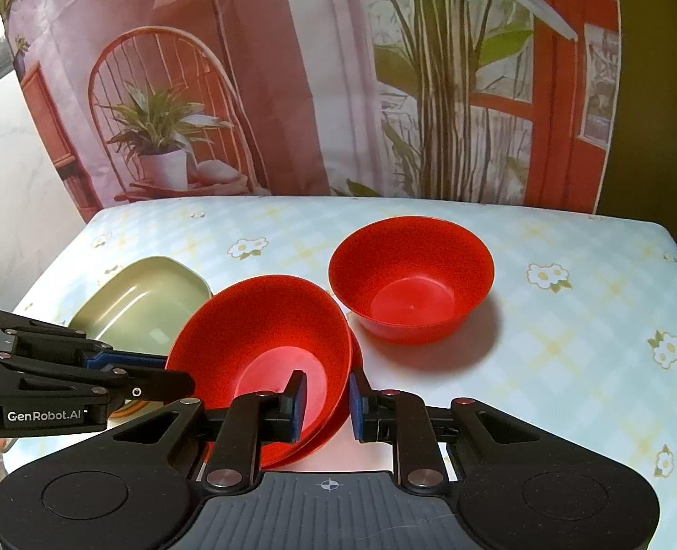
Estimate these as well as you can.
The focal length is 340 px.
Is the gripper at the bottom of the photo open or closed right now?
The gripper is open, with a gap between its two fingers.

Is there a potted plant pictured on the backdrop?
Yes, there is.

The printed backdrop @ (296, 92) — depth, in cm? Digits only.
41.4

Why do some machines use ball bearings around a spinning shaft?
Ball bearings reduce friction so that the shaft can turn smoothly.

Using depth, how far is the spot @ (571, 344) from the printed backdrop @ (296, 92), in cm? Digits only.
42.7

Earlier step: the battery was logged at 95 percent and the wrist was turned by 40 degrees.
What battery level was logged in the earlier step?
The battery was logged at 95 percent.

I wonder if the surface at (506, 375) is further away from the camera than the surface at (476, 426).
yes

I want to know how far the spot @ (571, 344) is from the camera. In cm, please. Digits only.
21.3

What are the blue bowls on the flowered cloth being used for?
The bowls on the flowered cloth are red, not blue, and they look empty.

